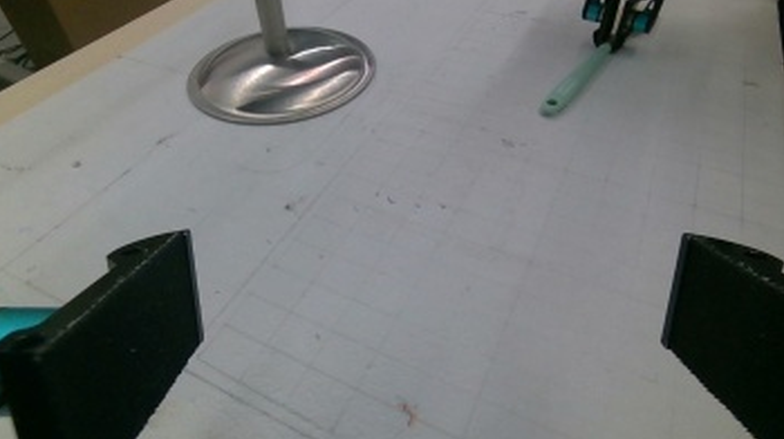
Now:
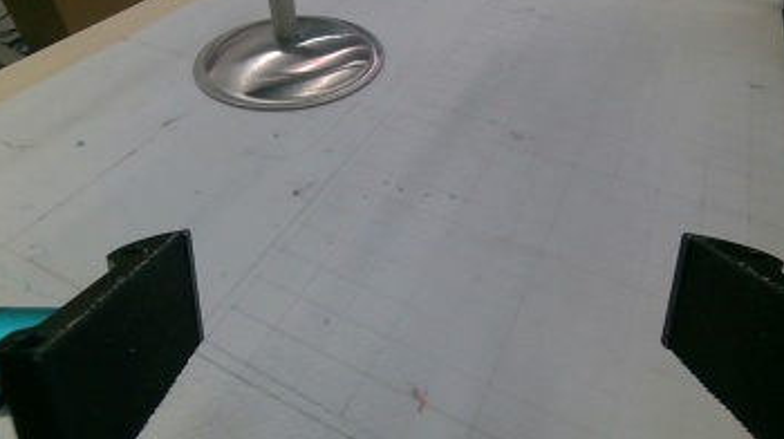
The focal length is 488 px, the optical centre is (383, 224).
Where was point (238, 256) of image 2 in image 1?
[231, 273]
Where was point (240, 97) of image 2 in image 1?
[233, 112]
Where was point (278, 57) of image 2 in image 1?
[270, 70]
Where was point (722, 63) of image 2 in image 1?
[716, 61]
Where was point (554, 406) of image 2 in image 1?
[543, 417]
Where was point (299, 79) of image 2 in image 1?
[290, 92]
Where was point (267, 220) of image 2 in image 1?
[259, 236]
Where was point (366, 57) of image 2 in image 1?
[357, 67]
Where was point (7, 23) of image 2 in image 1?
[13, 39]
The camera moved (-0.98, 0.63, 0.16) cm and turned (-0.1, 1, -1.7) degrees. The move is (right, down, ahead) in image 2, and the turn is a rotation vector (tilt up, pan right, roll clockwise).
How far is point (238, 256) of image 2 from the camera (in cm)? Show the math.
In image 1: (231, 273)
Lens distortion: small
With the camera's turn undone = (231, 273) rotated by (0.1, -1, 1.7) degrees = (220, 268)
Shift in x = 220 − 238 = -18 px
Pixels from centre = 220 − 383 = -163 px
Depth = (focal length × move right − pixels from centre × move ahead) ÷ shift = (488 × (-0.98) − (-163) × 0.16) ÷ (-18) = (-478.24 − (-26.08)) ÷ (-18) = -452.16 ÷ (-18) = 25.1 cm
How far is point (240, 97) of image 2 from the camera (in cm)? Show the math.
In image 1: (233, 112)
Lens distortion: small
With the camera's turn undone = (233, 112) rotated by (0.1, -1, 1.7) degrees = (227, 106)
Shift in x = 227 − 240 = -13 px
Pixels from centre = 227 − 383 = -156 px
Depth = (focal length × move right − pixels from centre × move ahead) ÷ shift = (488 × (-0.98) − (-156) × 0.16) ÷ (-13) = (-478.24 − (-24.96)) ÷ (-13) = -453.28 ÷ (-13) = 34.9 cm
